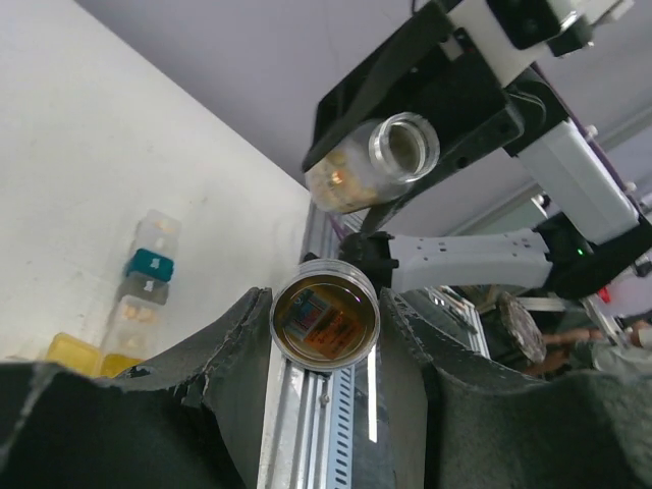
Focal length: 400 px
Is pixel (304, 344) further back in the scene than pixel (376, 379)? Format: JSON
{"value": true}

Tell me the distance from the viewpoint to pixel (605, 428). I need it in centimeters. A rough figure will do. Format: JSON
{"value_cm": 3}

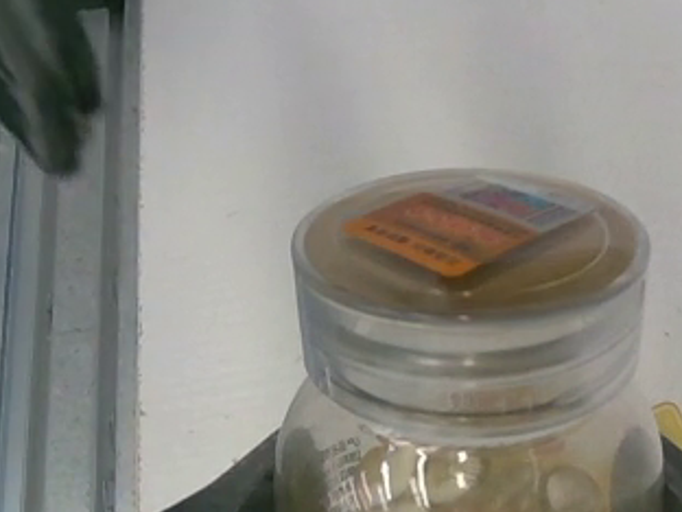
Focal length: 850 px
Is pixel (604, 473) further back in the scene than pixel (208, 184)? Format: JSON
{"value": false}

Tell me the distance from the viewpoint to pixel (571, 114). I need it in centimeters. A rough figure will do. Format: JSON
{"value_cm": 40}

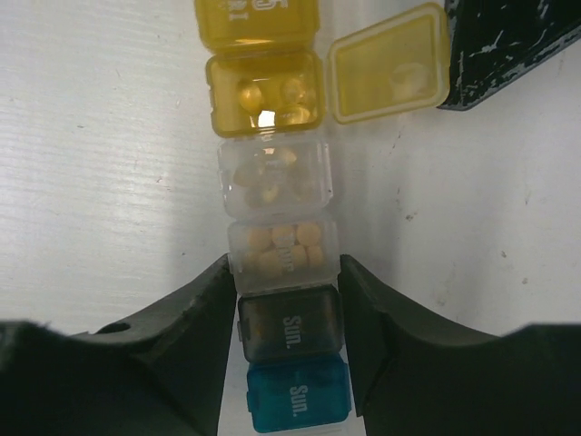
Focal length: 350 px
Is pixel (355, 131) further back in the scene than pixel (255, 19)? Format: JSON
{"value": true}

Tell me the distance from the viewpoint to pixel (34, 232). I need it in centimeters. A rough figure will do. Format: JSON
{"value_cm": 15}

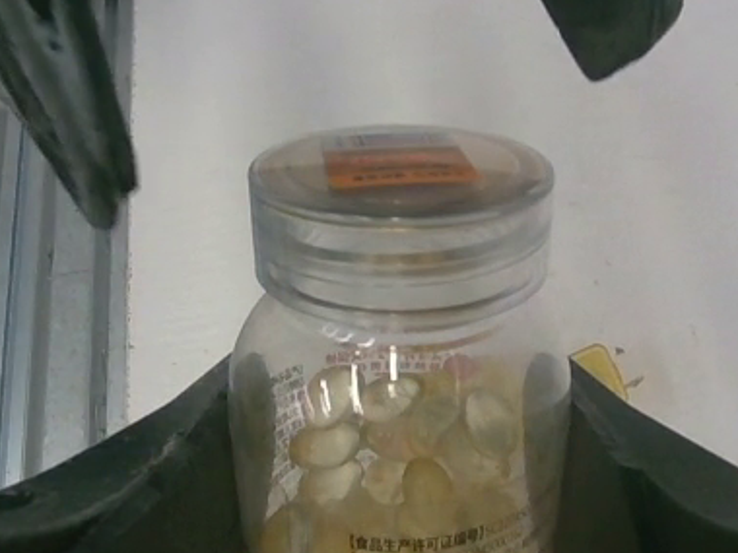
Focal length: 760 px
Is pixel (568, 218) further back in the scene than pixel (377, 255)? Format: JSON
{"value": true}

Tell me the distance from the viewpoint to pixel (371, 534). I need it in centimeters. A rough figure will do. Format: JSON
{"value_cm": 10}

